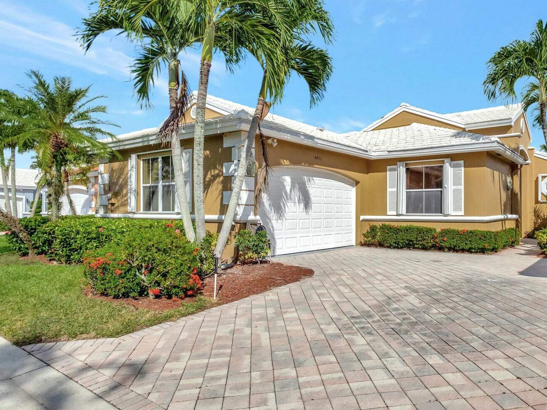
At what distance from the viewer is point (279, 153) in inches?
412

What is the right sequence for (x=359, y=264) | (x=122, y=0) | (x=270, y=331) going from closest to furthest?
(x=270, y=331) → (x=122, y=0) → (x=359, y=264)

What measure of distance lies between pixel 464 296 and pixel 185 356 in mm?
4402

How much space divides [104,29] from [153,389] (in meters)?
7.18

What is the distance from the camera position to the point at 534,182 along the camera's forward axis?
17473 mm

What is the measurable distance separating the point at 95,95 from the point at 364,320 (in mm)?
11783

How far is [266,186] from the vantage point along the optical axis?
1021cm

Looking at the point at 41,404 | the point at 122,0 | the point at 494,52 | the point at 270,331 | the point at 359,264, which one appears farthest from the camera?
the point at 494,52

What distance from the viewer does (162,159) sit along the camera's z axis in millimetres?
12007

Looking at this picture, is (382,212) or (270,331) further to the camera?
(382,212)

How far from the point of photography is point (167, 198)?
11822 millimetres

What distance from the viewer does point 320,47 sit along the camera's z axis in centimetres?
800

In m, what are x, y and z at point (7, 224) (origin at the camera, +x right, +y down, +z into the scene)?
(-7.29, 0.58, 11.64)

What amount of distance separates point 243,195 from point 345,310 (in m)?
4.54

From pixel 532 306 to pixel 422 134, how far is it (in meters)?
9.45

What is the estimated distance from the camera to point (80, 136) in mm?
11501

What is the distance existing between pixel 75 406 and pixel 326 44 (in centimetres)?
735

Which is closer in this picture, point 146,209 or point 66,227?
point 66,227

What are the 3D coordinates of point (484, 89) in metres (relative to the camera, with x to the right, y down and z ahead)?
(6.96, -3.80, 11.53)

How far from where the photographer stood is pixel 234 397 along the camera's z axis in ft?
10.2

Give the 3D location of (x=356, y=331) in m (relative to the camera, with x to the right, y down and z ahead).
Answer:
(1.03, 1.55, 4.45)

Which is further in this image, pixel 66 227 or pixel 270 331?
pixel 66 227

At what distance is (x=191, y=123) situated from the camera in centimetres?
1061
